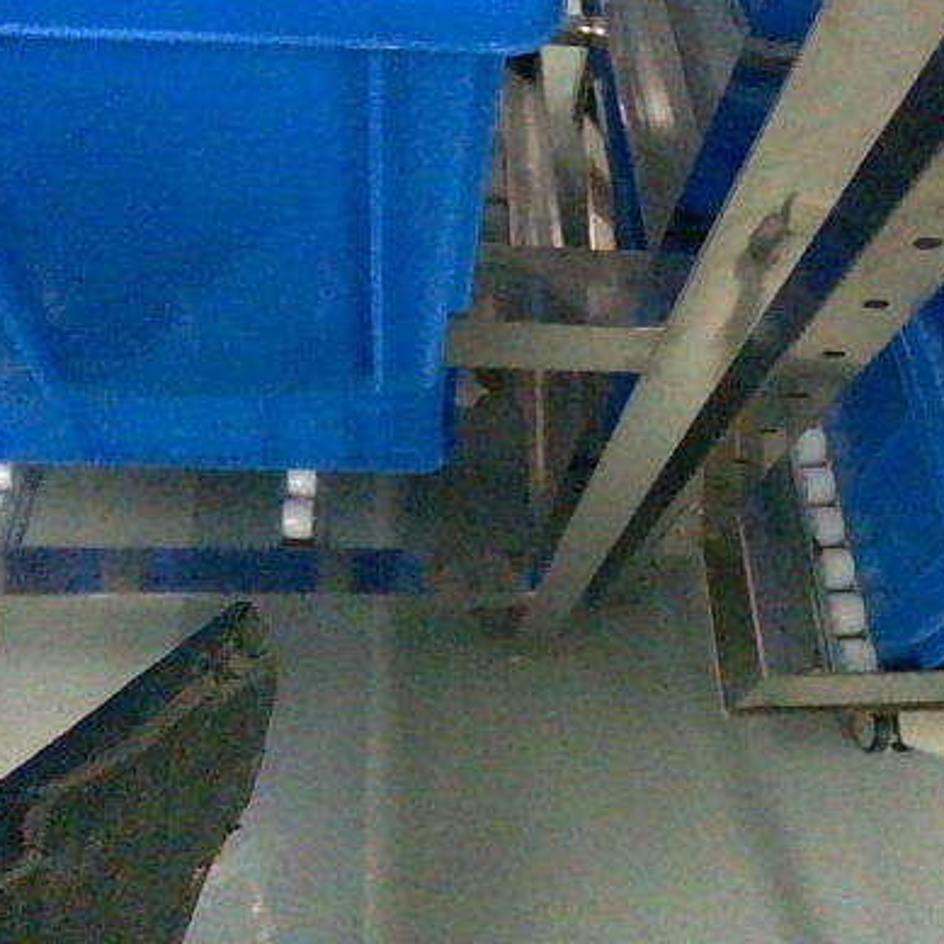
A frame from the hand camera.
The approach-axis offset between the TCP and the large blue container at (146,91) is 13.3 centimeters.
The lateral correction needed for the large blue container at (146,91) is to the left.
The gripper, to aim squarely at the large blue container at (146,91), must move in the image up.
